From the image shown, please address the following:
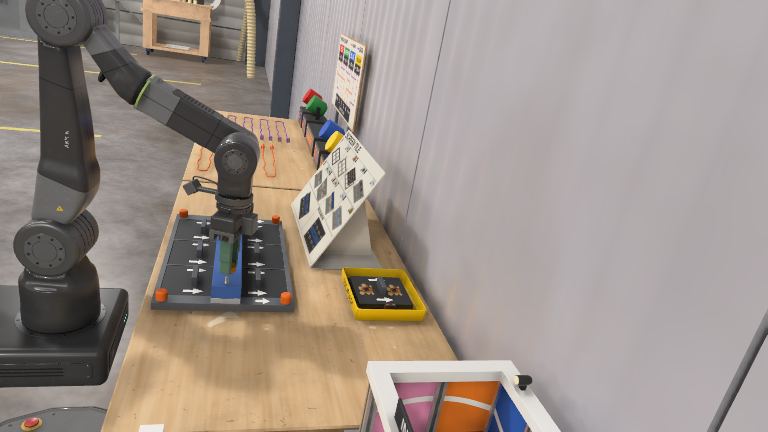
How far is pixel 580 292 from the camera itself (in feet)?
2.44

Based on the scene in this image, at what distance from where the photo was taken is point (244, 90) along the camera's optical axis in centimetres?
784.8

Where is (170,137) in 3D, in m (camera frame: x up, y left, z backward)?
(0.736, 2.002, -5.001)

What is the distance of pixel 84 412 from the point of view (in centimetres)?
151.0

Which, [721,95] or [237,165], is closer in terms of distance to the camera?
[721,95]

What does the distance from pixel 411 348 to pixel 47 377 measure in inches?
28.13

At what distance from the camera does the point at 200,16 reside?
9.28 metres

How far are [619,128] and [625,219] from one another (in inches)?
4.70

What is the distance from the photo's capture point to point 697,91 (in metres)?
0.58

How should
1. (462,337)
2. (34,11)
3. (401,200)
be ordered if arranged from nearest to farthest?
(34,11) → (462,337) → (401,200)

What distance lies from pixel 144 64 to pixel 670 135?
9.13 metres

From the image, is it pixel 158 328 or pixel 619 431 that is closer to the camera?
pixel 619 431

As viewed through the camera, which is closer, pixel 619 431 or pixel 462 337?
pixel 619 431

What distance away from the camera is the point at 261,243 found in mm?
1367

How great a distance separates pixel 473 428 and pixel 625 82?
0.55 m

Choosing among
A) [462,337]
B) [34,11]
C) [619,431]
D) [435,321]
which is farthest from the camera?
[435,321]

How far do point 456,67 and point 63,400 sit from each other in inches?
68.44

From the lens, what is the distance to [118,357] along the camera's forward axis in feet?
6.92

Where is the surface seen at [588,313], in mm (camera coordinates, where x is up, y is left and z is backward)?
(-132, -277, -723)

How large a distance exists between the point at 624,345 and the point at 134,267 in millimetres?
2630

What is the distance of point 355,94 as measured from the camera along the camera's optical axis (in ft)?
6.84

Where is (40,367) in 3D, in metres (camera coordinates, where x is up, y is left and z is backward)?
(-0.292, 0.662, -1.028)

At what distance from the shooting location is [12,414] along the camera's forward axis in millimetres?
1768
